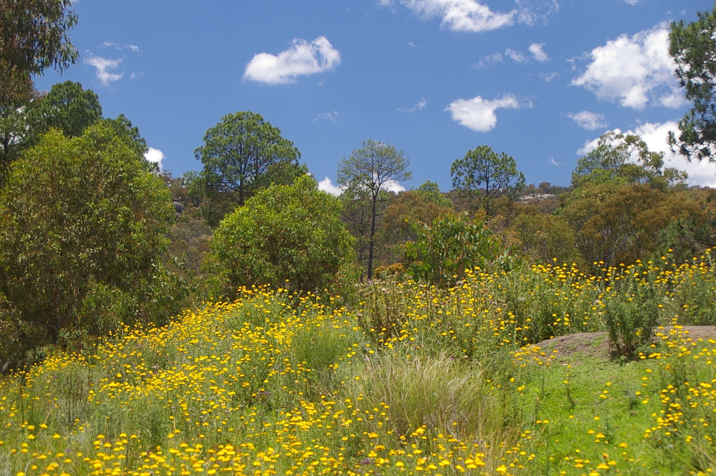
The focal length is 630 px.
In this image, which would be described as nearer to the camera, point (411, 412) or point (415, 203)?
point (411, 412)

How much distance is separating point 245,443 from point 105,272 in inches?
477

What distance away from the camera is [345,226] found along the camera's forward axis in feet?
64.0

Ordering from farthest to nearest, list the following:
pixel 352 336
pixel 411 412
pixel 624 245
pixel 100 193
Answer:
pixel 624 245 > pixel 100 193 > pixel 352 336 > pixel 411 412

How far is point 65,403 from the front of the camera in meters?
7.16

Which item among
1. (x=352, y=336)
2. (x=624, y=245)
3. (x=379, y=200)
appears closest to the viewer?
(x=352, y=336)

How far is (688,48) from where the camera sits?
15.4 meters

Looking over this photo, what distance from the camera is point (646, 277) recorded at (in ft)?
38.2

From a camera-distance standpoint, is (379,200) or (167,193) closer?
(167,193)

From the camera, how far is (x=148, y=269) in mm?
16440

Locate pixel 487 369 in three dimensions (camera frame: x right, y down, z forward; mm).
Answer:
(1397, 1432, 6815)

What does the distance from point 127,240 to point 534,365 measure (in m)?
12.0

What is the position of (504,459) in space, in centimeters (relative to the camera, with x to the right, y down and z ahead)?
(110, 166, 469)

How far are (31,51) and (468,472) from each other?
8182 mm

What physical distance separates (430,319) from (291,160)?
30054mm

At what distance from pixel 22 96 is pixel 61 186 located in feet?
20.9

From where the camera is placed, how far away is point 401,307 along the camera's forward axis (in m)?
9.13

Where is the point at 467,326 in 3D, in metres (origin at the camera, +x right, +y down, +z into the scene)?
(1.32, 1.09, 7.69)

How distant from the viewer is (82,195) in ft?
52.5

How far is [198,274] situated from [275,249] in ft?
42.6

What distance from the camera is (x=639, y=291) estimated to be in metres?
7.79

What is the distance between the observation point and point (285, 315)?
10988 mm

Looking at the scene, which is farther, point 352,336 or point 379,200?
point 379,200
